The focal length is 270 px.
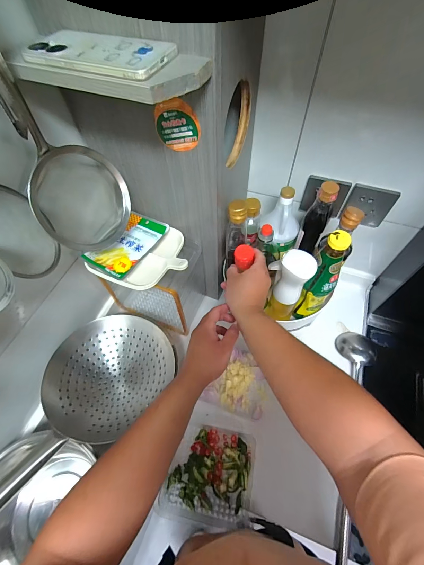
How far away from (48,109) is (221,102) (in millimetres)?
267

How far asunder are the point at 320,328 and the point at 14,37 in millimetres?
938

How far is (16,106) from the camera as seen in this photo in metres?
0.298

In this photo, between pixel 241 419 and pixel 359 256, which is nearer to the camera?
pixel 241 419

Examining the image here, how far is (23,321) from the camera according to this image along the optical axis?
47.0cm

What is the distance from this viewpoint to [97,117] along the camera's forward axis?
420 millimetres

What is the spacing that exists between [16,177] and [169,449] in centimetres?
42.9

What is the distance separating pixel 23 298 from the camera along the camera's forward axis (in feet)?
1.473

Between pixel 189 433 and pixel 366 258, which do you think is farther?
pixel 366 258

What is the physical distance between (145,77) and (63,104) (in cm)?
23.8

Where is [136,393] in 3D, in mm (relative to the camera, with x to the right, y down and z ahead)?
(-160, 236, 570)

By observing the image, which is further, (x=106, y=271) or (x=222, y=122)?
(x=106, y=271)

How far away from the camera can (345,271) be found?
0.790 m

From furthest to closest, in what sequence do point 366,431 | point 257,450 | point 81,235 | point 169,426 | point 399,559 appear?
point 257,450
point 81,235
point 169,426
point 366,431
point 399,559

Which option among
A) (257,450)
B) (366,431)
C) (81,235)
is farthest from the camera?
(257,450)

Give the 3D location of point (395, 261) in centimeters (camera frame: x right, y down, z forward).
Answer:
(45.0, -5.1, 65.7)

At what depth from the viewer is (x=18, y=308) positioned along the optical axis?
446mm

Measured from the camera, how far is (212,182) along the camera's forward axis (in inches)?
17.07

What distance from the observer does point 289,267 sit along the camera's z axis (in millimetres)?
437

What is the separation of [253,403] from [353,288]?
447 millimetres

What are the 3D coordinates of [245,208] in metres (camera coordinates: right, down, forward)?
(0.059, -0.131, 0.475)

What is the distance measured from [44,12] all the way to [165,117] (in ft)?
0.575

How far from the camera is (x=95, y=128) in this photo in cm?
44.1
